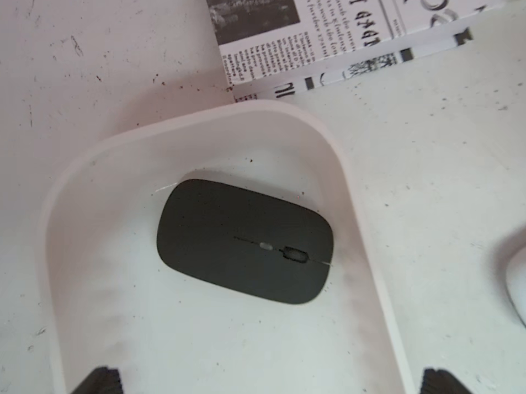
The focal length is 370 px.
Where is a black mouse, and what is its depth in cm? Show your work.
Pixel: (246, 241)
Edges: (161, 216), (329, 265)
Size in the image = sqrt((329 - 161)**2 + (265 - 216)**2) = 175 px
Physical size ~ 10.8 cm
Depth = focal length * physical size / size in the image = 370 * 10.8 / 175 = 22.8 cm
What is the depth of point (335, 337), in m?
0.24
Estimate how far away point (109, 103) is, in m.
0.26
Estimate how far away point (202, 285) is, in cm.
24.1
